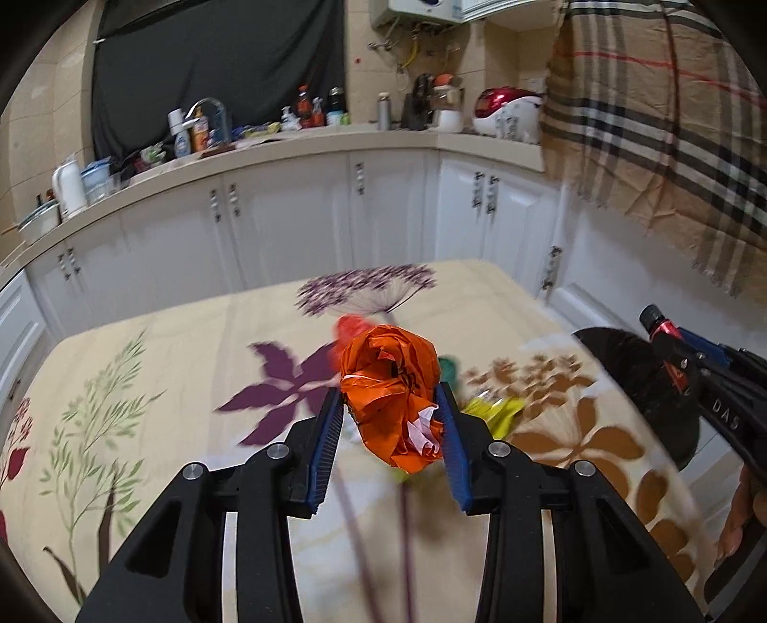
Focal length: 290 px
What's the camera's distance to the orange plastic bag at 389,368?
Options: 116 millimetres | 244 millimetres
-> 116 millimetres
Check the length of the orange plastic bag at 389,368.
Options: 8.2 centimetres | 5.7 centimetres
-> 5.7 centimetres
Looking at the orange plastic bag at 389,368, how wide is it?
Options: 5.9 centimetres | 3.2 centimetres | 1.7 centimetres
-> 3.2 centimetres
